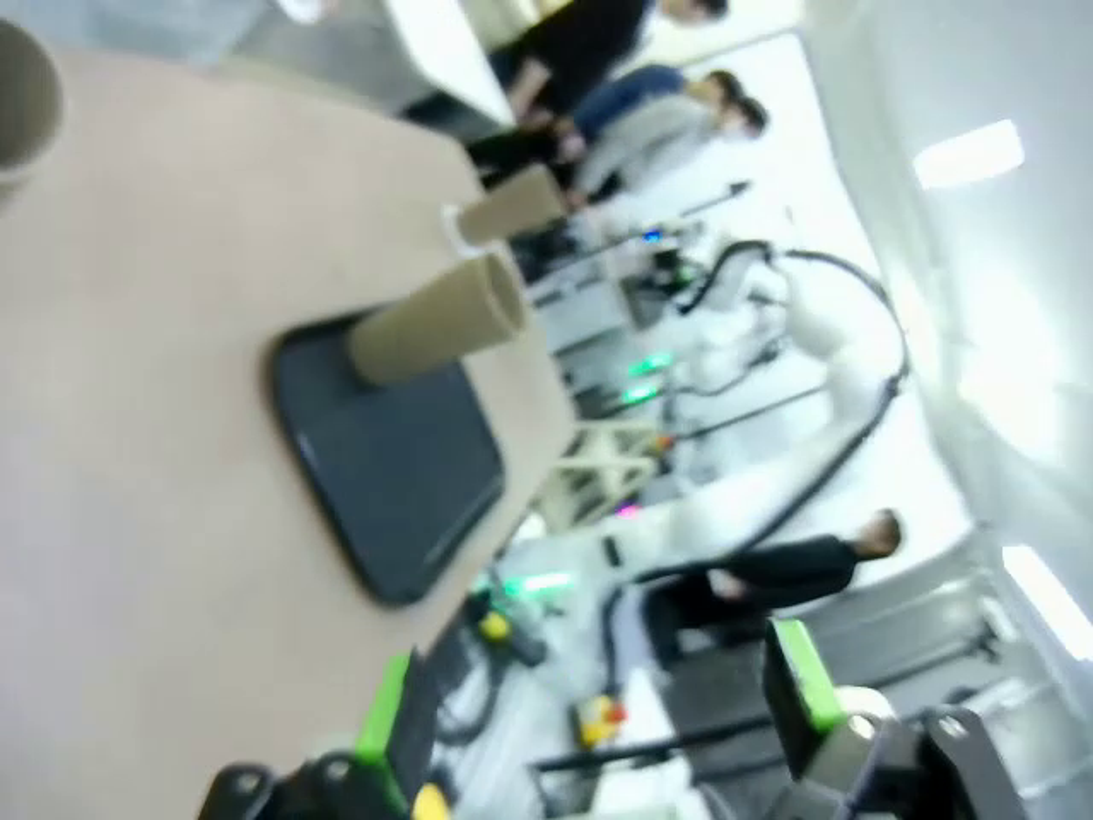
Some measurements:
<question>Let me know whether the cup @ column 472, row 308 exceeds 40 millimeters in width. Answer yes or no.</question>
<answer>Yes</answer>
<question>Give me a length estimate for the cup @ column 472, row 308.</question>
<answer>About 180 millimeters, I think.</answer>
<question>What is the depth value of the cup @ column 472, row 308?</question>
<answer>About 517 millimeters from the camera.</answer>
